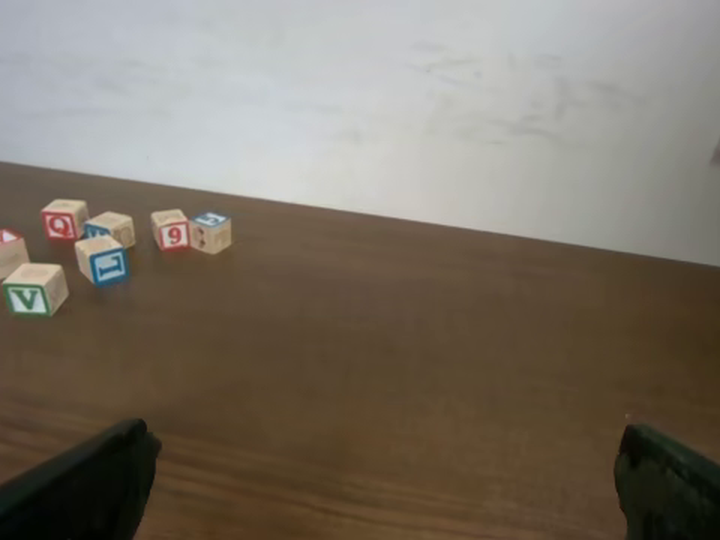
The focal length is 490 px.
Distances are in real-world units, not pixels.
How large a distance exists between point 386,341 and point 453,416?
92 mm

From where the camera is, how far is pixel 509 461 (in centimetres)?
30.8

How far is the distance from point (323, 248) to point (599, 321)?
0.964ft

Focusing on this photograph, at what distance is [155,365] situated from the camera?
0.358m

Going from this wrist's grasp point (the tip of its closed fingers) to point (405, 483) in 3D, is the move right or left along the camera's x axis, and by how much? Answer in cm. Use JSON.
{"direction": "right", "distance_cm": 2.3}

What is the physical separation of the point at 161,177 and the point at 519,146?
45.7cm

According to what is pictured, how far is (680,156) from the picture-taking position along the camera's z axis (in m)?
0.549

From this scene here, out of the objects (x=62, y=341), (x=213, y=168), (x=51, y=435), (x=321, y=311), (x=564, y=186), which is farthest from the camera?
(x=213, y=168)

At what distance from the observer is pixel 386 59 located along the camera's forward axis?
1.777 feet

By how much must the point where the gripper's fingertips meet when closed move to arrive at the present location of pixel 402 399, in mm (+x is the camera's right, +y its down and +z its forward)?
(27, 59, 254)

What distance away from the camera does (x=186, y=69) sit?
0.577m

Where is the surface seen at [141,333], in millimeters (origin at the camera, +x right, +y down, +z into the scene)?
(-170, 50, 387)

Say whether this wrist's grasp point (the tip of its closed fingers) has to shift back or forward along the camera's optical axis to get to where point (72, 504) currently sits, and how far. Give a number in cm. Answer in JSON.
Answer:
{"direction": "back", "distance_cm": 2.1}

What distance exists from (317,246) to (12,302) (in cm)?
27.6

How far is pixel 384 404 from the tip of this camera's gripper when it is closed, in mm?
256

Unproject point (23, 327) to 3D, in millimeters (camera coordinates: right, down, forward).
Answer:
(-256, 44, 380)

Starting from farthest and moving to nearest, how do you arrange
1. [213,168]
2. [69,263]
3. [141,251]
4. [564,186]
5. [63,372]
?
[213,168] > [564,186] > [141,251] > [69,263] > [63,372]

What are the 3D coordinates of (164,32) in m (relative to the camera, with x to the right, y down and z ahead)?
(-0.222, -0.271, 0.560)

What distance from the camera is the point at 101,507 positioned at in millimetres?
81

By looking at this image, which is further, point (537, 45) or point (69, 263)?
point (537, 45)

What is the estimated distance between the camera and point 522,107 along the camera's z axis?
547 millimetres

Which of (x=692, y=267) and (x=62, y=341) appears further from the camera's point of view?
(x=692, y=267)

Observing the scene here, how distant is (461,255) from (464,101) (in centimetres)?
17.7

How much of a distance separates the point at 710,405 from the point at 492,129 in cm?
35.5

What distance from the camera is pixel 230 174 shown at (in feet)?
2.081

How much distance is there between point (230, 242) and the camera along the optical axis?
0.524m

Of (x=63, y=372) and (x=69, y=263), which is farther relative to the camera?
(x=69, y=263)
